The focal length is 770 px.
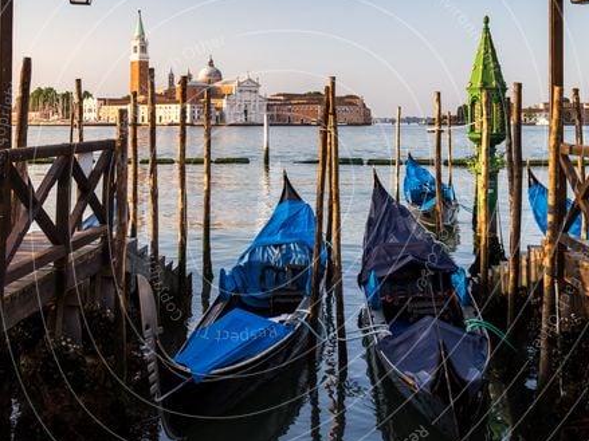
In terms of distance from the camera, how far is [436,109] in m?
18.7

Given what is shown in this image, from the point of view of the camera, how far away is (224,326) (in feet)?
24.3

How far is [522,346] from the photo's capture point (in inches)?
369

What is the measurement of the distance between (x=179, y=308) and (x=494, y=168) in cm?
766

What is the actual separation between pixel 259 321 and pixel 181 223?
418 centimetres

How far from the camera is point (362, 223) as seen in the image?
22961mm

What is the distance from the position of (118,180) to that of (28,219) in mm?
2030

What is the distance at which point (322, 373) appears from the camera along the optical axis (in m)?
8.76

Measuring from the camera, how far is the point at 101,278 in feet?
25.9

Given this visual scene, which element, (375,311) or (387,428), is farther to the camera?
(375,311)

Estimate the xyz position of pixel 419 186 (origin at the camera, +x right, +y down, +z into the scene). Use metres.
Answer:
(3.49, -0.94, 21.77)

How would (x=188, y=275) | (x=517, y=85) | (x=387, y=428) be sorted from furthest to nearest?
1. (x=188, y=275)
2. (x=517, y=85)
3. (x=387, y=428)

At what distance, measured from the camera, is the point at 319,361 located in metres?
9.17

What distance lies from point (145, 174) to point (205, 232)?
28152 mm

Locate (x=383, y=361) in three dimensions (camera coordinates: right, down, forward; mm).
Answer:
(874, 1396, 7633)

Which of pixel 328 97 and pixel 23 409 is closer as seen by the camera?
pixel 23 409

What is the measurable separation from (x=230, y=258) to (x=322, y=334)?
6313mm

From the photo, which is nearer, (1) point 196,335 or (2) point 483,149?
(1) point 196,335

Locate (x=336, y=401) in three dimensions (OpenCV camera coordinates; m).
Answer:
(0.42, 1.86, 7.87)

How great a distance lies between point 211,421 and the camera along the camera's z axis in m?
6.73

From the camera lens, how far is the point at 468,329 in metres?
7.77

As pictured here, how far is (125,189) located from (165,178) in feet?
97.6

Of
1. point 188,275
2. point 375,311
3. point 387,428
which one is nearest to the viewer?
point 387,428
